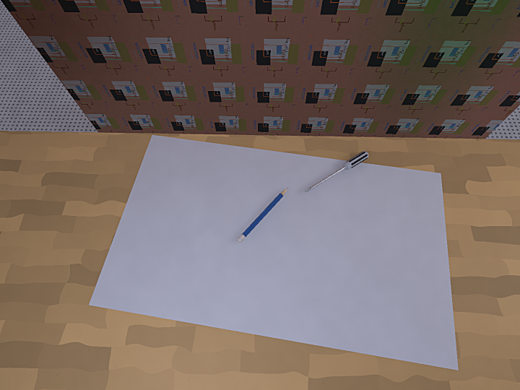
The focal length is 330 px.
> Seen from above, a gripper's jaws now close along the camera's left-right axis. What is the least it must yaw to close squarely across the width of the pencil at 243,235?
42°.
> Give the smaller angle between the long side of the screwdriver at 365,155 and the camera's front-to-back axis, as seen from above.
57°.
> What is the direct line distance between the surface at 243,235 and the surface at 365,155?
10 inches.
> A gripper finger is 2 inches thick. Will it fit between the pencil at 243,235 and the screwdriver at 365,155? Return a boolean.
False
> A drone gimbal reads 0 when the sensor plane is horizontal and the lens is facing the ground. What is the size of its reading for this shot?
26°.
